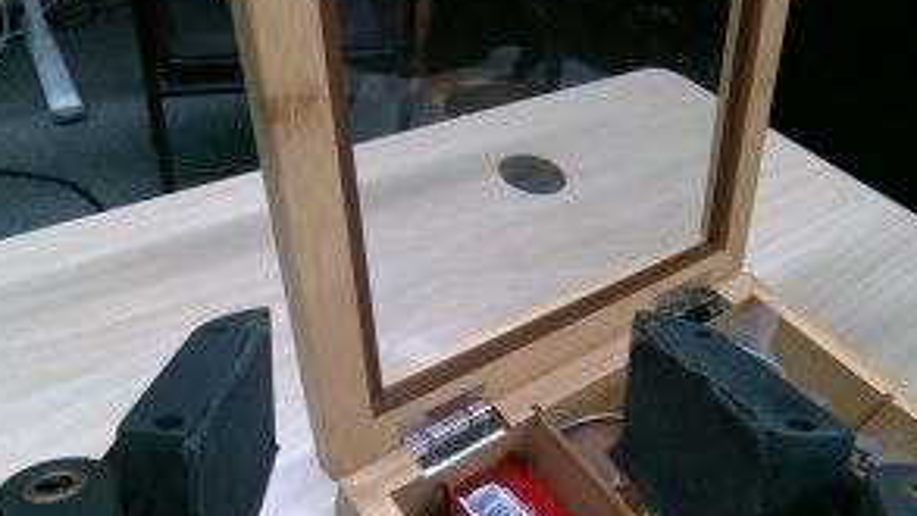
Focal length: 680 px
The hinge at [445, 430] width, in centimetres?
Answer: Approximately 2.0 centimetres.
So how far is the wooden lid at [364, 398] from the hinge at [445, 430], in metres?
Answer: Approximately 0.038 metres.
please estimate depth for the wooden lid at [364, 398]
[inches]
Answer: Approximately 8.6 inches.
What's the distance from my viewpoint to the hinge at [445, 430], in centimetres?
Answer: Approximately 24.2 centimetres.
